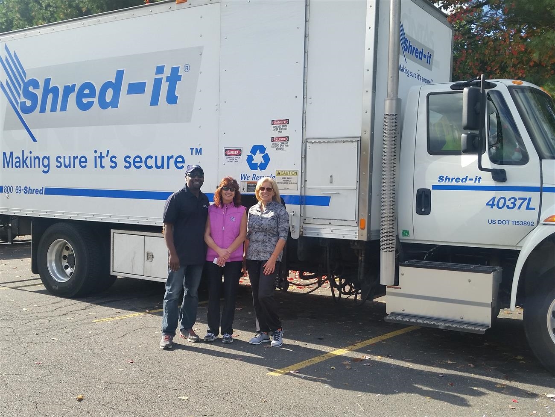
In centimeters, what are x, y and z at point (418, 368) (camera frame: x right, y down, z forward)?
(136, 154, 544)

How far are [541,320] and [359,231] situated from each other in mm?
1905

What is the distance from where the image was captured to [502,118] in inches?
219

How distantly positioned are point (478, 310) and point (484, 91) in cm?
208

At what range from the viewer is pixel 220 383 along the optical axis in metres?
4.96

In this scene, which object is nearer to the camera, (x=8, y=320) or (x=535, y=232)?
(x=535, y=232)

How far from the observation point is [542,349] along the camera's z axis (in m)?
5.21

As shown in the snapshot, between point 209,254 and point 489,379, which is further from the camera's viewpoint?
point 209,254

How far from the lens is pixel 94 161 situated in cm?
801

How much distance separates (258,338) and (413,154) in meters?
2.59

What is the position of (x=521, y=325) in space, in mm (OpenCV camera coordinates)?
(3135, 1500, 7258)

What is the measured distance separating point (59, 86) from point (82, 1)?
28.7 ft

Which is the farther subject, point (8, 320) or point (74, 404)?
point (8, 320)

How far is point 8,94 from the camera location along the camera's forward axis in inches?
358

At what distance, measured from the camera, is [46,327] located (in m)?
6.77

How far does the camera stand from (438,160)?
586 centimetres

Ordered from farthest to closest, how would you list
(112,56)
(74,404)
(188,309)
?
(112,56)
(188,309)
(74,404)

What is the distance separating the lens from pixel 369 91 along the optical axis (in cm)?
586

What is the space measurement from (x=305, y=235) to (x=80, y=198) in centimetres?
371

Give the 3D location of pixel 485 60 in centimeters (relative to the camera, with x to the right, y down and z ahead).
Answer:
(414, -294, 1125)

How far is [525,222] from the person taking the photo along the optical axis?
5.39m

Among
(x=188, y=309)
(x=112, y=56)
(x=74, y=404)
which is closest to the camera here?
(x=74, y=404)

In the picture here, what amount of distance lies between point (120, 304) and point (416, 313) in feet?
14.7
